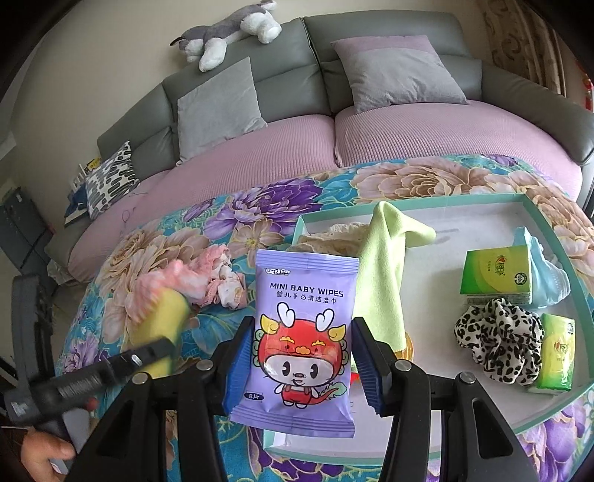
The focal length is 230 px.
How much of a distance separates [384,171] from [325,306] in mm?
286

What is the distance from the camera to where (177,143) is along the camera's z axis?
0.919m

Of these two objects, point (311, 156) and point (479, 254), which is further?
point (311, 156)

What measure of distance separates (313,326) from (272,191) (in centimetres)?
30.6

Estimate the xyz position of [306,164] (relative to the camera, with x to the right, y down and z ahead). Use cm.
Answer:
(1.1, -20.3, 44.4)

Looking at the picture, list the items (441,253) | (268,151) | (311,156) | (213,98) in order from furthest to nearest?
(213,98)
(268,151)
(311,156)
(441,253)

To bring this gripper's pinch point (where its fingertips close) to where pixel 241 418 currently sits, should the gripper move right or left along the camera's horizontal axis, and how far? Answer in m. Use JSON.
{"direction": "left", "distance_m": 0.031}

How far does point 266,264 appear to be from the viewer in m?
0.127

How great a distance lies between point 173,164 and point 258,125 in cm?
58.4

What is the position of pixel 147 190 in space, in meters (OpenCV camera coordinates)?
(-0.693, -0.322, 0.826)

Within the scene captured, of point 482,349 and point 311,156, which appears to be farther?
point 311,156

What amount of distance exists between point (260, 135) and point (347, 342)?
697 mm

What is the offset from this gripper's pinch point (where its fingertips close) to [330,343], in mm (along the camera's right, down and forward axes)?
(13, 3, -24)

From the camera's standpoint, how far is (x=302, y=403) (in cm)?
9.5

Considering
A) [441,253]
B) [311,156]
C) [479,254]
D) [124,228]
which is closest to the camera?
[479,254]

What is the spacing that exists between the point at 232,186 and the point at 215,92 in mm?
609

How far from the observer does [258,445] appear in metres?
0.138

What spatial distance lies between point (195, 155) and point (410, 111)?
2.459ft

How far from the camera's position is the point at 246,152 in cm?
55.3

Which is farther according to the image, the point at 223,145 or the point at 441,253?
the point at 223,145

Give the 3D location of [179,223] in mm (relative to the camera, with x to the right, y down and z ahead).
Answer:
(-244, -78, 408)

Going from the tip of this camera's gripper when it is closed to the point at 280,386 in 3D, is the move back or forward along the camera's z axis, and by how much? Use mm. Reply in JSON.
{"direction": "back", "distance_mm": 31}

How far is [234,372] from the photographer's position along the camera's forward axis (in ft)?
0.253

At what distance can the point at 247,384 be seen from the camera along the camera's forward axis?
98mm

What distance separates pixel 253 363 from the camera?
0.332 ft

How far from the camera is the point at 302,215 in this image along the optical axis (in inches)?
9.83

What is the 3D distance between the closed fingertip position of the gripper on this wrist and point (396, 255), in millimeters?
78
